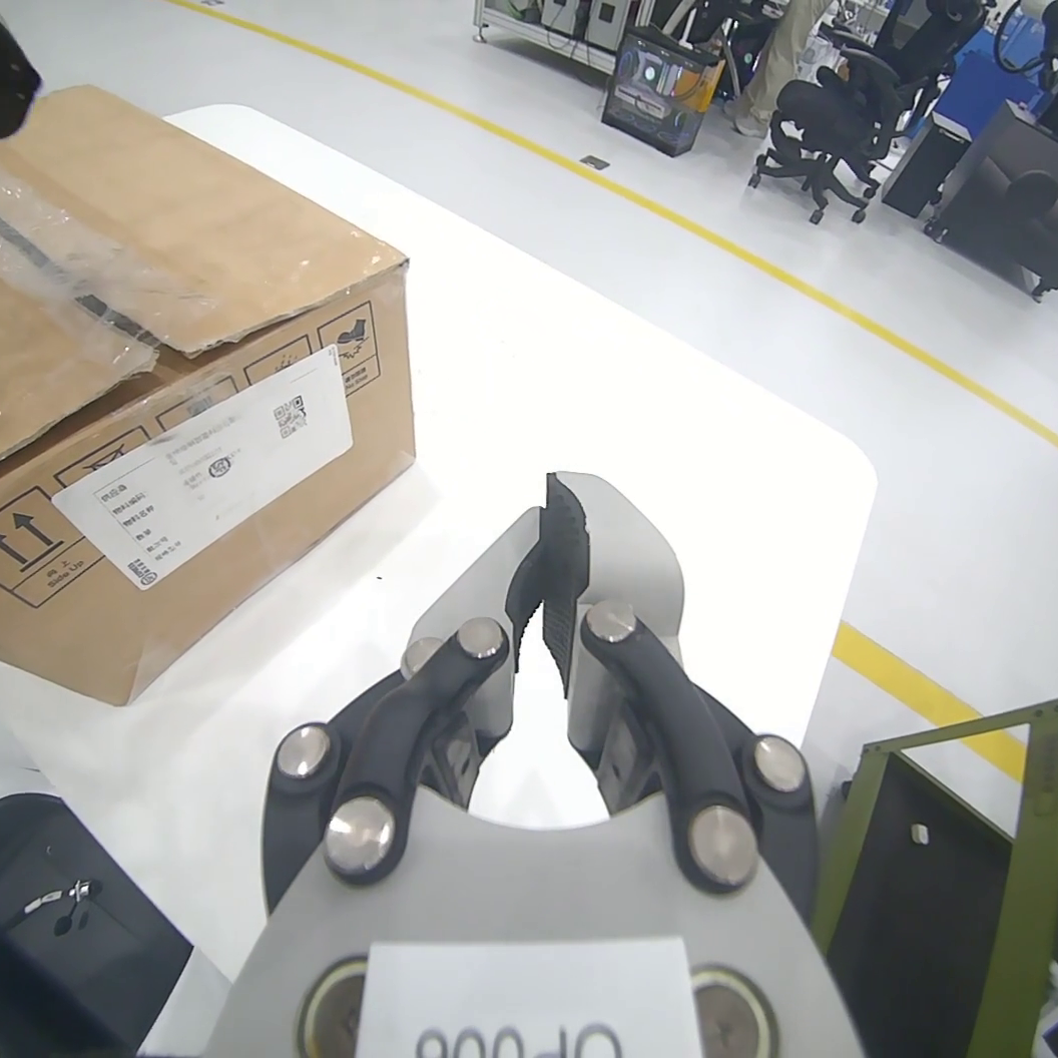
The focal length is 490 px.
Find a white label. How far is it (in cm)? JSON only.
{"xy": [157, 505], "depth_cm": 20.2}
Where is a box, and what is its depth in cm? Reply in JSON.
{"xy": [171, 362], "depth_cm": 18.2}
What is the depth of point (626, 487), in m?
0.402
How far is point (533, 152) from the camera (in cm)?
212.7
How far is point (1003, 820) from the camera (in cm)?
96.3
